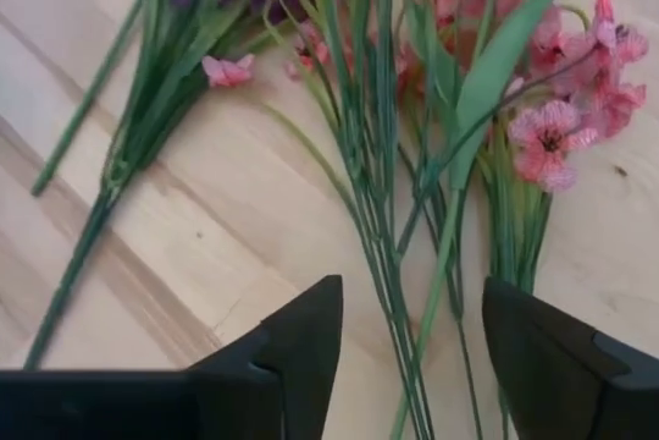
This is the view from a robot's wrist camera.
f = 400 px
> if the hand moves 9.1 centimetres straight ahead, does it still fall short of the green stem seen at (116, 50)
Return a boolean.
True
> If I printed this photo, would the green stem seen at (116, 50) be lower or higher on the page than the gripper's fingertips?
Higher.
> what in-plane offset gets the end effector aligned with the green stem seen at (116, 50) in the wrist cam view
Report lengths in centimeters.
17.8 centimetres left, 7.0 centimetres up.
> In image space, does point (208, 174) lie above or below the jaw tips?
Above.
